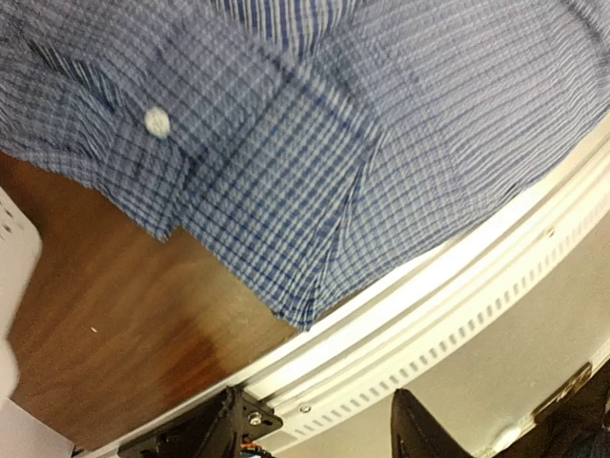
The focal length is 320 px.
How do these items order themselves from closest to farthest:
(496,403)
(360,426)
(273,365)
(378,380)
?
(273,365)
(378,380)
(360,426)
(496,403)

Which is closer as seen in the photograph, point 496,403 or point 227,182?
point 227,182

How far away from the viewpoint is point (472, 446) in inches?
16.20

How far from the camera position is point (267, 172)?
0.156 meters

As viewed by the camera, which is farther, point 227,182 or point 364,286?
point 364,286

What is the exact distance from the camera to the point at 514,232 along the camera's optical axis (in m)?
0.228

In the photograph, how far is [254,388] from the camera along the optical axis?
247 mm

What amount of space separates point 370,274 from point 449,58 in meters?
0.148

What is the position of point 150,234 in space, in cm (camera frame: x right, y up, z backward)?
(-9.8, 0.3, -17.7)

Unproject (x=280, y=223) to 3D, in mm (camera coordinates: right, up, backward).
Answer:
(-17, 8, -167)

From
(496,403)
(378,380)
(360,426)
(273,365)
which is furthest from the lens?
(496,403)

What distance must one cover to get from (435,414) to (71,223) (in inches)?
15.80

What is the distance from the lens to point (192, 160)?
149mm

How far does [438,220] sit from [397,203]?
38 mm

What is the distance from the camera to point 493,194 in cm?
20.7

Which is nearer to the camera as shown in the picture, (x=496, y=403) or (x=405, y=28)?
(x=405, y=28)

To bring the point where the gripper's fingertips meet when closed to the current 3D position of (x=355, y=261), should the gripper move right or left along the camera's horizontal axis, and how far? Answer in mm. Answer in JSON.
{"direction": "right", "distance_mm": 25}

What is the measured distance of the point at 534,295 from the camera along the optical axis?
0.882ft

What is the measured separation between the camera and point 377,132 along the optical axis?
0.544 ft

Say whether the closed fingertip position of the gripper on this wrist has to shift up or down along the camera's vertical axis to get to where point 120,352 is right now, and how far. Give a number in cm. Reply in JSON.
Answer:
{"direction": "down", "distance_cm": 3.6}

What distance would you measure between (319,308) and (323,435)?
187mm

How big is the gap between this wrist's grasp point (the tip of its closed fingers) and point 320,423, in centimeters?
23.0

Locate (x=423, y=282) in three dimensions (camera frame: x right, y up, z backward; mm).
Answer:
(83, -33, -229)

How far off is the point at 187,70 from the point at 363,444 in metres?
0.391

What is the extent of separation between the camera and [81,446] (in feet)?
0.847

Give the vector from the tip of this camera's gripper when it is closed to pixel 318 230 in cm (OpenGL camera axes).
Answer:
(0.2, 5.7, -8.0)

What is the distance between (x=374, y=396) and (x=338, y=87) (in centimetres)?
26.5
